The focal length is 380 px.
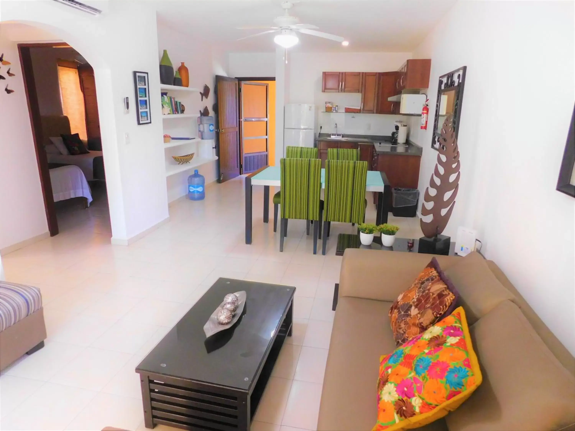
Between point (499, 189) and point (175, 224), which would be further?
point (175, 224)

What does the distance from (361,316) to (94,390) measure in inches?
57.2

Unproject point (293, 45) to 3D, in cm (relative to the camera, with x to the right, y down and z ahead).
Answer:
(6, -181, 400)

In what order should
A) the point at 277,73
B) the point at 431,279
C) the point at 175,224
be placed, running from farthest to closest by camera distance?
the point at 277,73 → the point at 175,224 → the point at 431,279

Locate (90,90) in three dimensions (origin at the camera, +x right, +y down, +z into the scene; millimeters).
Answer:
(-3559, -2269, 6797)

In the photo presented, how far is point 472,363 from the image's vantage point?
3.91 feet

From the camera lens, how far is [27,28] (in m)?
3.44

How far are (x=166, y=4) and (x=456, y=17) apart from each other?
9.64 feet

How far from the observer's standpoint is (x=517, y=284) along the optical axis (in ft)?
6.55

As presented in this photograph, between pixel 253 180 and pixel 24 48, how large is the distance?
98.6 inches

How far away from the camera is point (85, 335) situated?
2436 mm

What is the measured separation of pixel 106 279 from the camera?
3.18 m

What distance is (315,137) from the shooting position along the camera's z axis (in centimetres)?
720

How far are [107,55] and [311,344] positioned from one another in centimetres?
306

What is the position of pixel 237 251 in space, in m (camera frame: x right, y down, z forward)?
(-0.51, 0.37, 3.81)

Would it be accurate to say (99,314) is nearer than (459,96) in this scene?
Yes

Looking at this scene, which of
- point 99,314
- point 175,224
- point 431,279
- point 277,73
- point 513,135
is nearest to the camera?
point 431,279

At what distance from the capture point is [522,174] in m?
2.05

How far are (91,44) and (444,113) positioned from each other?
3.41 metres

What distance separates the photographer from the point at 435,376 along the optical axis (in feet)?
3.94

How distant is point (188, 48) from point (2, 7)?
3396 millimetres

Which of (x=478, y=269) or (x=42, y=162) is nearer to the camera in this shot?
(x=478, y=269)

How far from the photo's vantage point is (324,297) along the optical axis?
9.68ft
